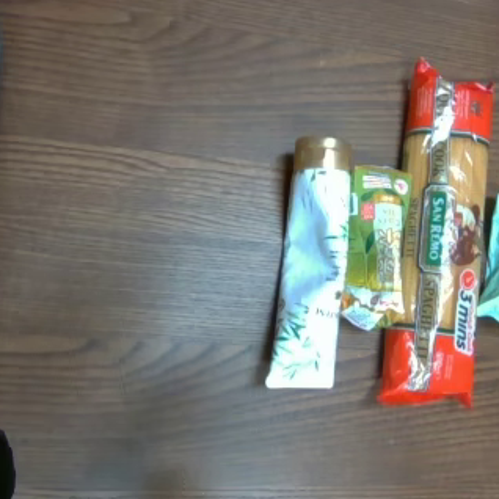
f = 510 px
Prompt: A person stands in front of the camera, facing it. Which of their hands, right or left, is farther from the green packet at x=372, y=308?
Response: right

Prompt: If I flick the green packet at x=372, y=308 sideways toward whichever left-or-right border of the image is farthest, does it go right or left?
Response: left

